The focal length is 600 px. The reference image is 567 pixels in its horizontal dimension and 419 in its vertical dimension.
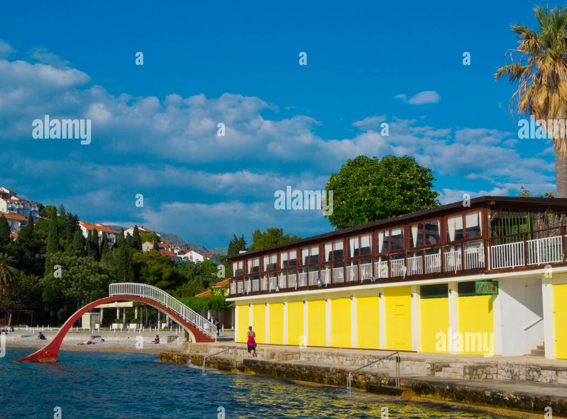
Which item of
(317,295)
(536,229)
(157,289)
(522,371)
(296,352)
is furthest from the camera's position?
(157,289)

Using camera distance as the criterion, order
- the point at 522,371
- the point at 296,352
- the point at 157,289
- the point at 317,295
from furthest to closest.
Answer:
the point at 157,289 → the point at 317,295 → the point at 296,352 → the point at 522,371

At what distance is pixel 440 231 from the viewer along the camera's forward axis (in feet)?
90.9

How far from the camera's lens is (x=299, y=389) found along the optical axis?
2585 cm

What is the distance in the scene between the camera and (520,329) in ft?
81.4

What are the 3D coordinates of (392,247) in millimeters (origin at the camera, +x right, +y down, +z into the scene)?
(5661, 1992, 31097)

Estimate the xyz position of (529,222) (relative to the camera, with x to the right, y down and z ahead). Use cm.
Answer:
(1062, 55, 2575)

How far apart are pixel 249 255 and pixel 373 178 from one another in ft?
55.4

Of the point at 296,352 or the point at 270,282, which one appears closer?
the point at 296,352

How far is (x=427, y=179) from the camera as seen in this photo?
193 ft

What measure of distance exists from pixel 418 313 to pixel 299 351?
7.09m

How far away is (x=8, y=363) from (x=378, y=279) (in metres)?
27.3

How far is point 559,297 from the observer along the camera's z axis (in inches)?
877

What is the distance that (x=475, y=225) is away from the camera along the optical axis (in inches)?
1018

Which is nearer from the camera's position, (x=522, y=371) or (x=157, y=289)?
(x=522, y=371)

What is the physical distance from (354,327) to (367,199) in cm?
2358

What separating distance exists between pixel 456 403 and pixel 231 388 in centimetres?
1162

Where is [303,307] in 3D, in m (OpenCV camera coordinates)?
(1.33, 6.35, 39.03)

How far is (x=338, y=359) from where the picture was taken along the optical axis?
28489 mm

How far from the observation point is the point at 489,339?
25.0 metres

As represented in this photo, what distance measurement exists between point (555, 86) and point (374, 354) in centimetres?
1934

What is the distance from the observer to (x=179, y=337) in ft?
192
